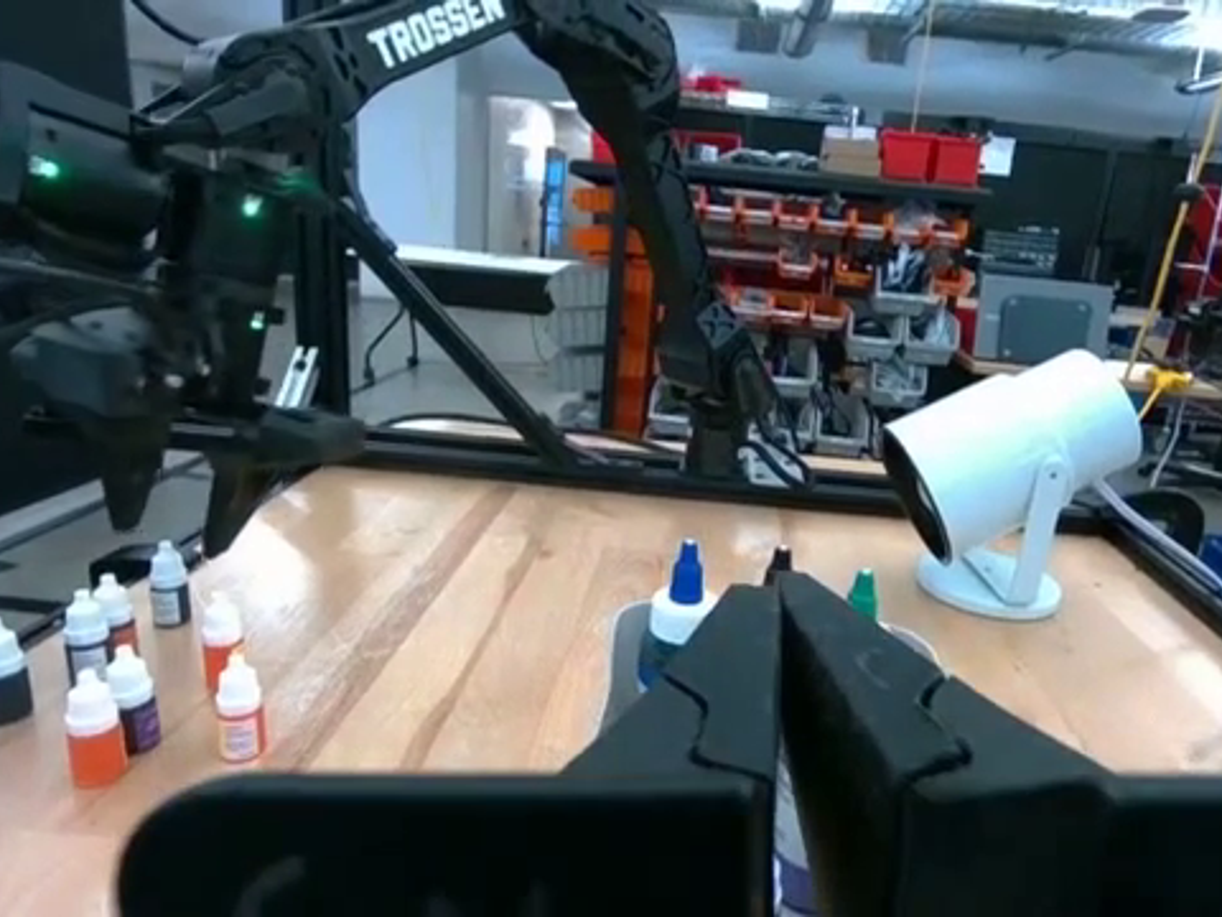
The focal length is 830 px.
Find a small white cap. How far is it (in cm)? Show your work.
Position in the image: (92, 711)
Edges: (92, 671), (92, 734)
Size in pixels = 734 - 671 = 63 px
True size ≈ 2.6 cm
Depth = focal length · true size / size in pixels = 830 · 2.6 / 63 = 34.3 cm
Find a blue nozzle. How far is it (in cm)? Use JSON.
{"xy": [686, 569], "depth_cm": 33.3}
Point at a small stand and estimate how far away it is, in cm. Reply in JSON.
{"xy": [999, 584], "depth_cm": 58.8}
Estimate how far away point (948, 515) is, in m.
0.547
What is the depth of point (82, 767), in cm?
34.2
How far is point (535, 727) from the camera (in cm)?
41.5
